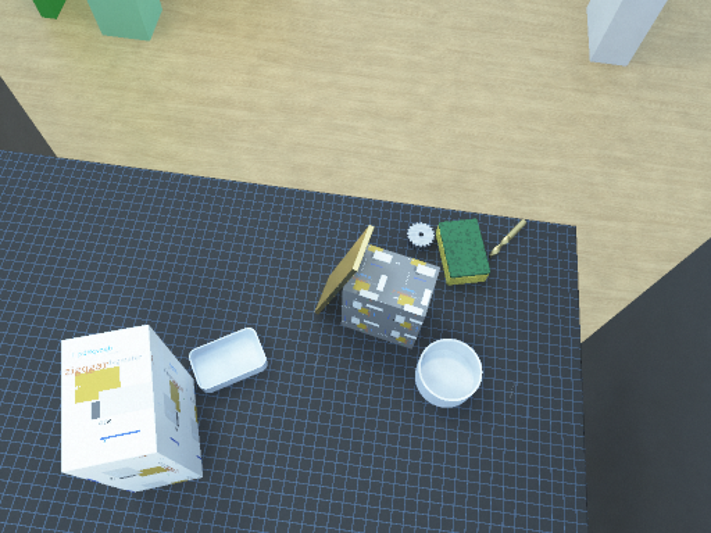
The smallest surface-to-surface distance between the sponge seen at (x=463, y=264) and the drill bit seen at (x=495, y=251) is 1.1 cm.
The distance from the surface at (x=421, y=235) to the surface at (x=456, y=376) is 22.0 cm.
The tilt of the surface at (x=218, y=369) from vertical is 90°.
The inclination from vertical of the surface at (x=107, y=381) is 90°.
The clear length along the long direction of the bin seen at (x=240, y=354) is 9.0 cm.
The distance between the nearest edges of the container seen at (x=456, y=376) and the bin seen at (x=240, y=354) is 20.1 cm.
